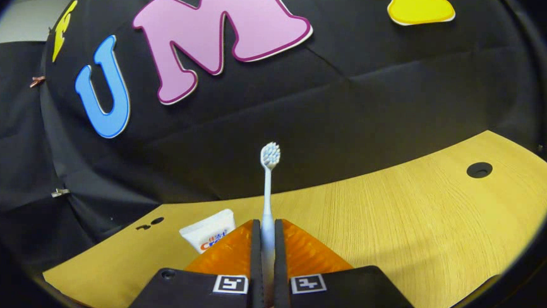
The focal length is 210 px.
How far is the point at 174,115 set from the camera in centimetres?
41.9

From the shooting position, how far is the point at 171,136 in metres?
0.46

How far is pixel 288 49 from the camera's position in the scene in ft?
0.99

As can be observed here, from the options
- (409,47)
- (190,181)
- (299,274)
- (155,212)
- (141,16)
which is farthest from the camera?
(155,212)

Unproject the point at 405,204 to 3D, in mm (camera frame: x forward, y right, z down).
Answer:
(248, 197, 91)

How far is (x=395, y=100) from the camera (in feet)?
1.01

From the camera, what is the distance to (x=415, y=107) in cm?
30.3

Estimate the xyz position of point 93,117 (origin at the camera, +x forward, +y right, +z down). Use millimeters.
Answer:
(464, -595, -116)

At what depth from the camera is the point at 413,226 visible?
0.20 meters

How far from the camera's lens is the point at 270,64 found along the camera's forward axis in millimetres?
323

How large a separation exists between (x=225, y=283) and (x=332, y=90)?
34.2 centimetres

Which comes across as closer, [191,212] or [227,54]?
[227,54]

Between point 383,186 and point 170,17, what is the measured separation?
0.57 m

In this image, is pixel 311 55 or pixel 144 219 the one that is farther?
pixel 144 219

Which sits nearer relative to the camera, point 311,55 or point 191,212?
point 311,55

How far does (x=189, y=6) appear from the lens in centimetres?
28.0

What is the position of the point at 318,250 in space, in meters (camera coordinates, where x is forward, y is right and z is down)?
(0.099, 0.025, 0.061)

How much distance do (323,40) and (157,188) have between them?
684mm

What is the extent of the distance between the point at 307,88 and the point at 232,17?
0.688ft

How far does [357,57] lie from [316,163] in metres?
0.25

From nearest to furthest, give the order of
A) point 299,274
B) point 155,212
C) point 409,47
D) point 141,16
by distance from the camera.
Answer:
point 299,274
point 409,47
point 141,16
point 155,212

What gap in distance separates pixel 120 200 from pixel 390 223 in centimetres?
90.5

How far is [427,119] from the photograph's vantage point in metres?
0.31
